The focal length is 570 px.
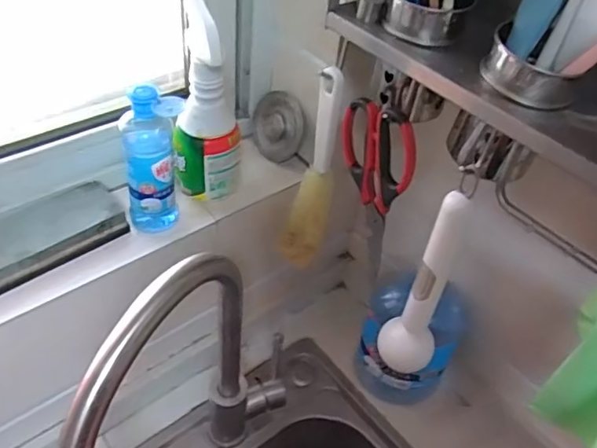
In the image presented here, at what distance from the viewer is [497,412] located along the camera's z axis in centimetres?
76.8

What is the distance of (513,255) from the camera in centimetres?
65.1

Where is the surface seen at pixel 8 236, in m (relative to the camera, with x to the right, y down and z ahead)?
(-0.280, 0.012, 0.551)

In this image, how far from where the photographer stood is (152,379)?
0.708 meters

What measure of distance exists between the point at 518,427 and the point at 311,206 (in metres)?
0.406

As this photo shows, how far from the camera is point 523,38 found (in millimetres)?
451

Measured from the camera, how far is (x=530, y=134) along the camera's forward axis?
16.11 inches

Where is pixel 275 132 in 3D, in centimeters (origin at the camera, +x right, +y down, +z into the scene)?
(-2.9, -11.3, 70.4)

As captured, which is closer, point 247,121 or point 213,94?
point 213,94

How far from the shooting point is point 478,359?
77.3 centimetres

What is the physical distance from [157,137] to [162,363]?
0.315 metres

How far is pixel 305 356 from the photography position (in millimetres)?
817

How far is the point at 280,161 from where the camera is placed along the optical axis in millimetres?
717

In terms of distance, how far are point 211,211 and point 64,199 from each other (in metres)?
0.156

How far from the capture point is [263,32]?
664 mm

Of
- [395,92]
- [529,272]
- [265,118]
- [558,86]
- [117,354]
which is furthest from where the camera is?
[265,118]

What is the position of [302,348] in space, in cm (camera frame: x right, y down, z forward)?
(0.5, 17.9, 82.0)

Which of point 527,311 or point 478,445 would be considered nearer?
point 527,311

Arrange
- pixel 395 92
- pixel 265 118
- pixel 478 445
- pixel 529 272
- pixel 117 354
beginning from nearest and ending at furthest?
pixel 117 354
pixel 395 92
pixel 529 272
pixel 265 118
pixel 478 445

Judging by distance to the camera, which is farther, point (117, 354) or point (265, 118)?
point (265, 118)

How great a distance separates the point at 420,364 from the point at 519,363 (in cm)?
19.1

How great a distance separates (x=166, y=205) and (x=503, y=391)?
0.498 meters

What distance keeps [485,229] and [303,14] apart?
1.125ft
